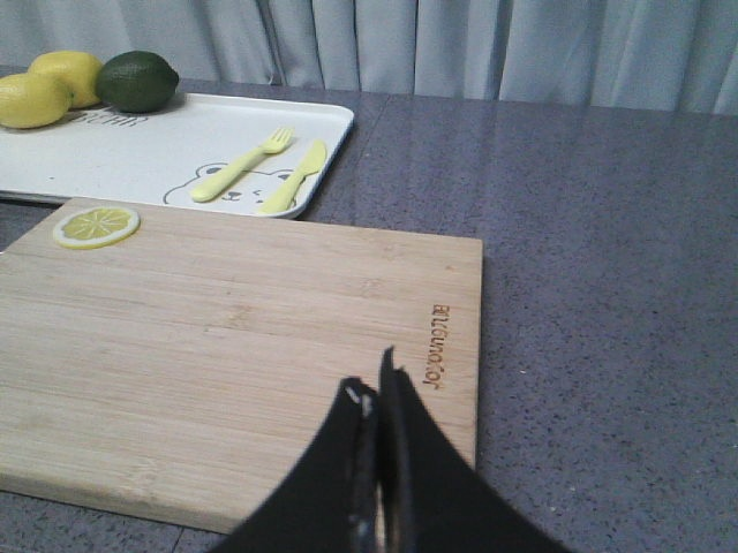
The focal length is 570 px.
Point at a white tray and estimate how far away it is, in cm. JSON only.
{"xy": [104, 154], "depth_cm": 56.0}
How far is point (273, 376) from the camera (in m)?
0.304
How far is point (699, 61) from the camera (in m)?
0.662
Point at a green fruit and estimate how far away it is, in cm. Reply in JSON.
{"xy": [136, 81], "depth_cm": 62.2}
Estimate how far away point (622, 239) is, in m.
0.455
